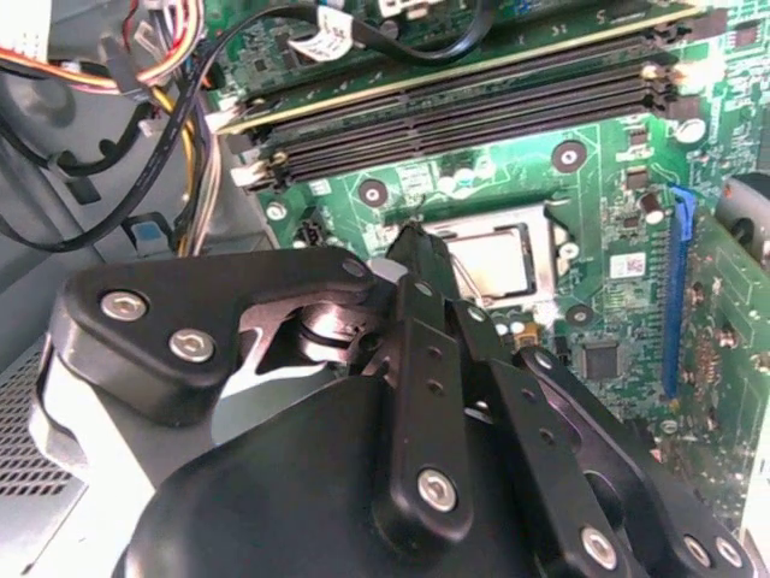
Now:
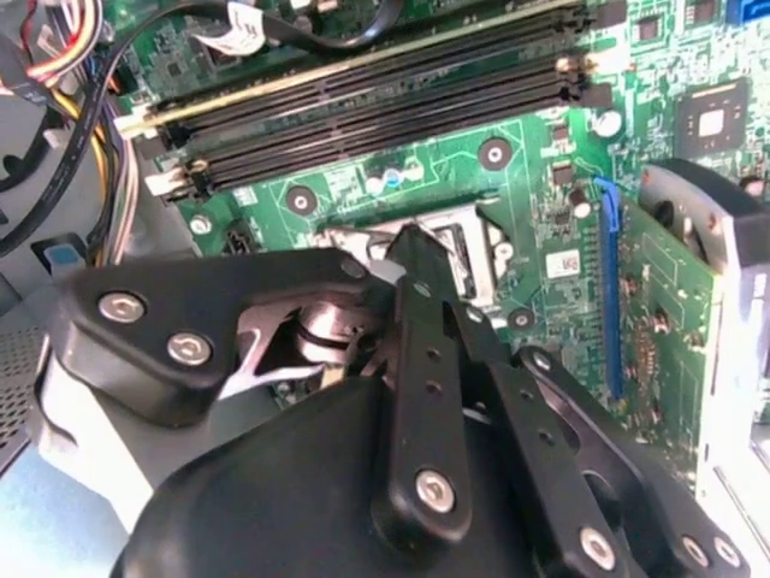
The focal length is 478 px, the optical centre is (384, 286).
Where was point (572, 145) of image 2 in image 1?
[649, 150]
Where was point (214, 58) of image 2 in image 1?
[301, 59]
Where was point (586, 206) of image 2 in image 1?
[659, 213]
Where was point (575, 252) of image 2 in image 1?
[642, 255]
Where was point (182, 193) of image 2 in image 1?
[262, 183]
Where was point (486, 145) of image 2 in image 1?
[561, 147]
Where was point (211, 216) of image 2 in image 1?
[286, 203]
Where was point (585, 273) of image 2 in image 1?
[649, 276]
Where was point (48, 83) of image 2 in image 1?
[151, 83]
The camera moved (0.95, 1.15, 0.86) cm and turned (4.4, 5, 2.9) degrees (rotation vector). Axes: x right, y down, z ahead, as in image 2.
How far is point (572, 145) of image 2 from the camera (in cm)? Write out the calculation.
In image 1: (649, 150)
Lens distortion: small
With the camera's turn undone = (649, 150) rotated by (-4.4, -5, -2.9) degrees = (587, 182)
Shift in y = 182 - 145 = 37 px
Pixels from centre = 182 - 286 = -104 px
Depth = (focal length * move down - pixels from centre * move ahead) / shift = (478 * 1.15 - (-104) * 0.86) / 37 = (549.7 - (-89.44)) / 37 = 639.14 / 37 = 17.3 cm
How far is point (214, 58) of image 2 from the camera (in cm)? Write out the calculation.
In image 1: (301, 59)
Lens distortion: small
With the camera's turn undone = (301, 59) rotated by (-4.4, -5, -2.9) degrees = (250, 104)
Shift in y = 104 - 58 = 46 px
Pixels from centre = 104 - 286 = -182 px
Depth = (focal length * move down - pixels from centre * move ahead) / shift = (478 * 1.15 - (-182) * 0.86) / 46 = (549.7 - (-156.52)) / 46 = 706.22 / 46 = 15.4 cm
